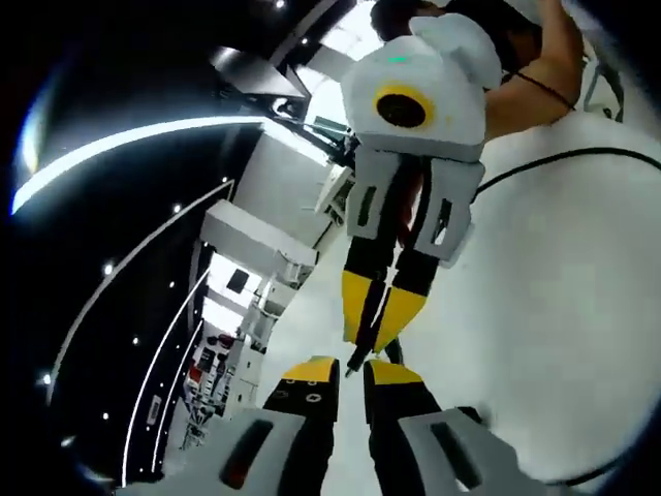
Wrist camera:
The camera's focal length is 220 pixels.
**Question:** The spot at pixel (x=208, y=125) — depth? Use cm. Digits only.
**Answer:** 200.6

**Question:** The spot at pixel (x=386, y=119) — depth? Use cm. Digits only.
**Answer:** 8.9

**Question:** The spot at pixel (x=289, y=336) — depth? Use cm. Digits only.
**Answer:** 68.7

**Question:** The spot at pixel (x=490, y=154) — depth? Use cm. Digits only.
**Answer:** 23.1

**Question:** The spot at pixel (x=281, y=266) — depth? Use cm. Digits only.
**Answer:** 336.4

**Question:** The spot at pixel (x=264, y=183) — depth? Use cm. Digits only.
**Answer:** 489.0

